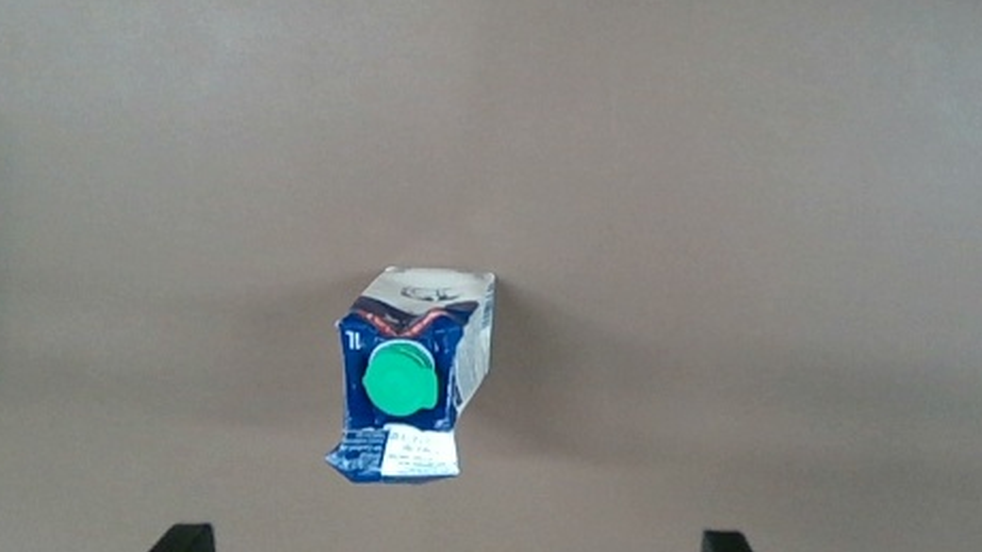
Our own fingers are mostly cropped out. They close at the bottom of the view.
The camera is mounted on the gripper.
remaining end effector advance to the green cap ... 24.1cm.
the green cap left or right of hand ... Left.
